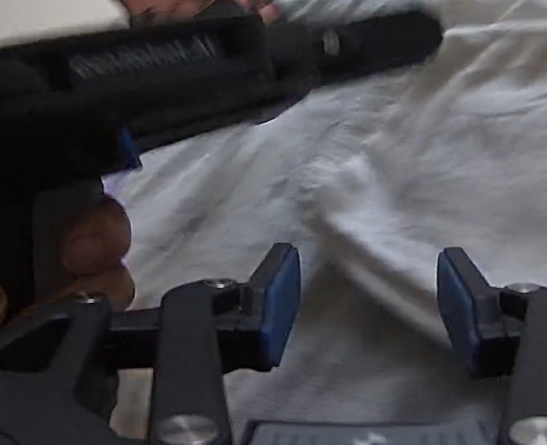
The distance from the surface at (339, 293) to the surface at (288, 372) is 40 millimeters.
The distance from the surface at (134, 334) to the surface at (528, 223) is 134 millimeters.
The distance from the surface at (247, 109) to the surface at (175, 167) is 304 millimeters.
The camera sees the surface at (288, 372) at a depth of 235 millimeters.
The surface at (247, 109) sits 171 millimeters from the camera.
From the lens, the surface at (175, 167) is about 467 millimeters away.
Between the surface at (528, 223) and the surface at (339, 293), the more distant from the lens is the surface at (339, 293).
